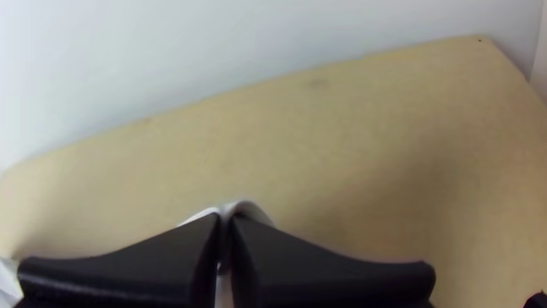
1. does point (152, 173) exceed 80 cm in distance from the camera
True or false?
False.
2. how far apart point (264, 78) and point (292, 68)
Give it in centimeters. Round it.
Around 5 cm.
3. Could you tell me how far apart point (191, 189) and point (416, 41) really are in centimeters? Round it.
Around 43 cm.
